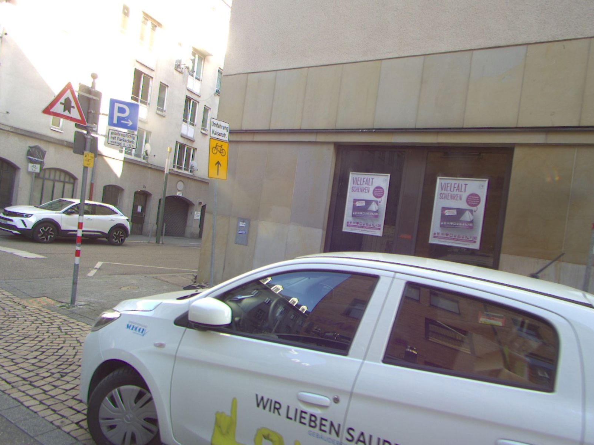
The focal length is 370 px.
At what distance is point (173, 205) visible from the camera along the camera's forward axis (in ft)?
72.4

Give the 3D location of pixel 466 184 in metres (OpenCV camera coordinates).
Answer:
(2.21, -0.48, 4.73)

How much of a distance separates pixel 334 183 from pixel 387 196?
0.86m

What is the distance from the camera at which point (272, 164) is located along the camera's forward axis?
241 inches

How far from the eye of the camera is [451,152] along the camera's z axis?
15.9ft

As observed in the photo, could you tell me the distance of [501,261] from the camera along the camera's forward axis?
14.4ft

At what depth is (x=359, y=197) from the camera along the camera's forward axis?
215 inches

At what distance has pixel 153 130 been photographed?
19519 mm

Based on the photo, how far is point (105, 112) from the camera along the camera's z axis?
5.37 meters

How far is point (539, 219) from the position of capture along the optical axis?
4.14 metres

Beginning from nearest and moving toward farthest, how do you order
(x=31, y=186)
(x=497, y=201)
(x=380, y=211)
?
(x=497, y=201)
(x=380, y=211)
(x=31, y=186)

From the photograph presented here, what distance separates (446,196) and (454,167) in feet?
1.27

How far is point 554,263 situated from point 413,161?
209cm

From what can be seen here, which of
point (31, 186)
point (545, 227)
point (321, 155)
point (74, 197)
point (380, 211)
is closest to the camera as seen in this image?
point (545, 227)

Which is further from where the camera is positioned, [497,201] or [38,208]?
[38,208]

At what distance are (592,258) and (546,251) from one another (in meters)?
0.55

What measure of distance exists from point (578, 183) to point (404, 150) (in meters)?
2.07

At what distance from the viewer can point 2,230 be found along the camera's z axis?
1203 cm

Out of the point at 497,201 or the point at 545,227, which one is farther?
the point at 497,201

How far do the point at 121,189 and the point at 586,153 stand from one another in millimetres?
18742

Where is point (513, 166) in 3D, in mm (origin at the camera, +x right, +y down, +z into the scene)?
(2652, -660, 4410)

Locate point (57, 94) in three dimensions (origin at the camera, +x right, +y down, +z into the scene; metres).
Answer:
(-3.20, -1.64, 5.05)
